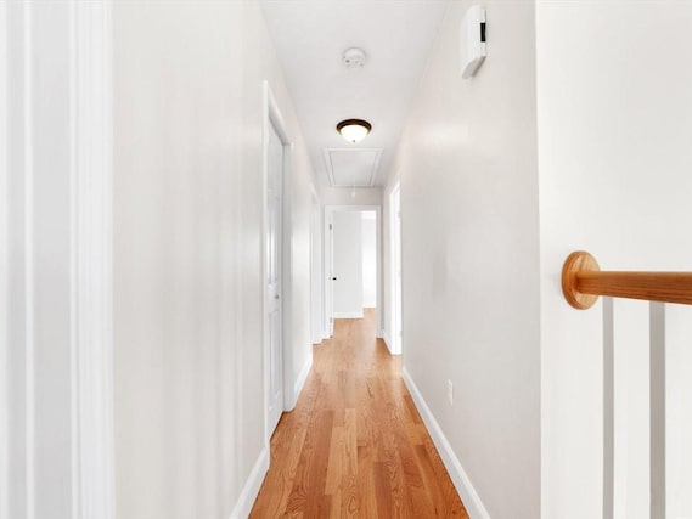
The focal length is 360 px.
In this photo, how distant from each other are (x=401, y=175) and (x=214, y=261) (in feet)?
9.11

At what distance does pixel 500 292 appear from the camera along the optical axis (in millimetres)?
1249

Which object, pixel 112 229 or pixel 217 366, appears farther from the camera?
pixel 217 366

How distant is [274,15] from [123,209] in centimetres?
174

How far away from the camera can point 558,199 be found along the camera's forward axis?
3.29ft

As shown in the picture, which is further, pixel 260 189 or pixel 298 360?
pixel 298 360

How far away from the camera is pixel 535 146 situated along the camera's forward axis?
1.01m

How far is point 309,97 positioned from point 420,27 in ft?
3.76

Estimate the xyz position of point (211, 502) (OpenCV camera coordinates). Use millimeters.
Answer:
(-443, 802, 1201)

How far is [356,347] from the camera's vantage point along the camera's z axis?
16.3 ft

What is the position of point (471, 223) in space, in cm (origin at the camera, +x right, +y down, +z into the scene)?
(55, -16, 156)

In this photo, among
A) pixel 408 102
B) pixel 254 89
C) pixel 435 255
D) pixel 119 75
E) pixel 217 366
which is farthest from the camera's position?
pixel 408 102

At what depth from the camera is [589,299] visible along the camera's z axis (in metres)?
0.97

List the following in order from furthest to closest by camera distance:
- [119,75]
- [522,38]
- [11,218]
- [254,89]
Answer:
[254,89], [522,38], [119,75], [11,218]

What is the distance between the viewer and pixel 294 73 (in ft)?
8.44

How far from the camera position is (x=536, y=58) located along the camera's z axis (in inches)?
39.1

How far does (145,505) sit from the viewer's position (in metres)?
0.83

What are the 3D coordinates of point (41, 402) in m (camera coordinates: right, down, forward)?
(-0.51, 0.24, 0.62)

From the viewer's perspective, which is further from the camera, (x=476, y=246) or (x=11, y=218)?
(x=476, y=246)

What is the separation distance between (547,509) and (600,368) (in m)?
0.41

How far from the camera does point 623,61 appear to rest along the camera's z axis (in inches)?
42.1

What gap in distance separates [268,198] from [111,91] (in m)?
1.60

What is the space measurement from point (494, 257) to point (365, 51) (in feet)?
5.54
